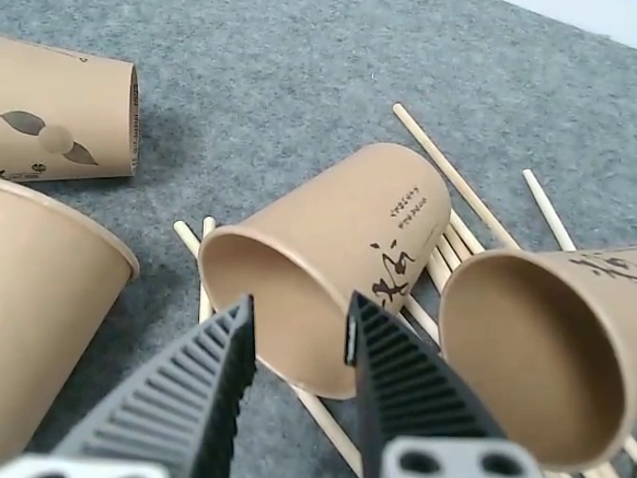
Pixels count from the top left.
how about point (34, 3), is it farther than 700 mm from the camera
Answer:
No
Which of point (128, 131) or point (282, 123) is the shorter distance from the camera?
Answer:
Point (128, 131)
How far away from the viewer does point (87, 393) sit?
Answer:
177 mm
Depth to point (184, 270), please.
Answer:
205 mm
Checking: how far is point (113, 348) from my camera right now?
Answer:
186 mm
